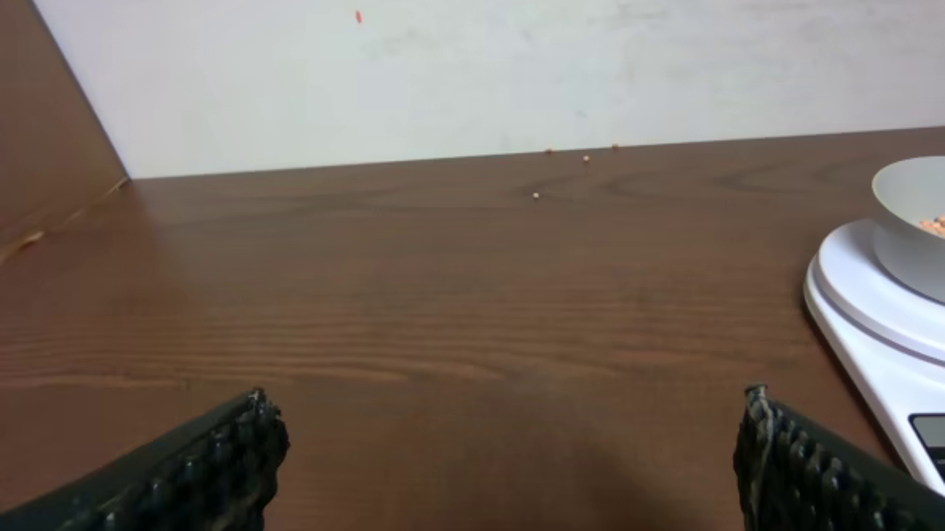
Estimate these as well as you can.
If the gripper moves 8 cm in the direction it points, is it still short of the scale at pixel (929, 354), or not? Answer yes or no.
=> Yes
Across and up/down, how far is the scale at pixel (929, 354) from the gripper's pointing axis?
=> Right 21.8 cm, down 9.7 cm
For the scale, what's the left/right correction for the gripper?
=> Right 21.8 cm
